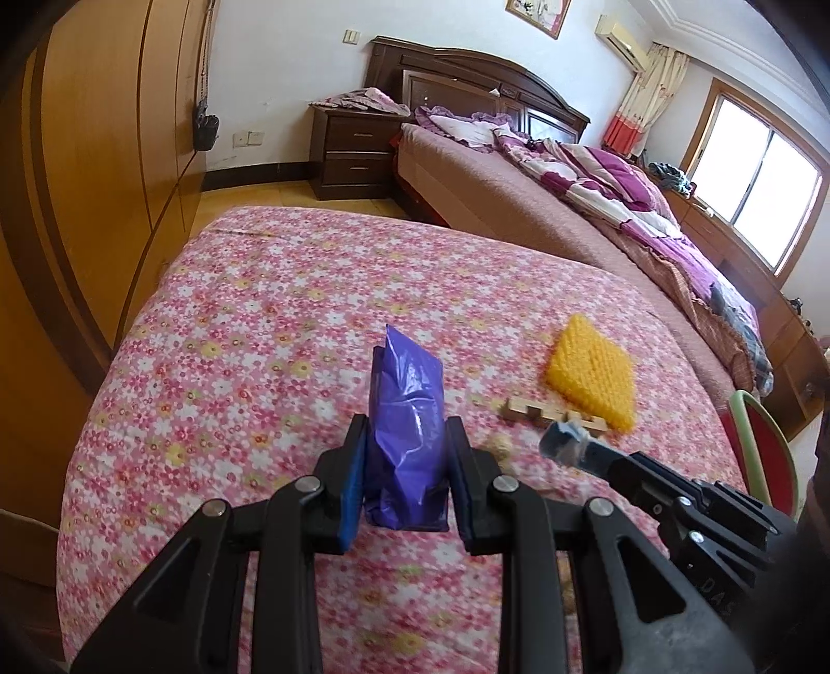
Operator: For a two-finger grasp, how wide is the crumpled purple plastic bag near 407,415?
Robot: about 26 millimetres
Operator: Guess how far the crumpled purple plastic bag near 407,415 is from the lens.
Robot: about 108 millimetres
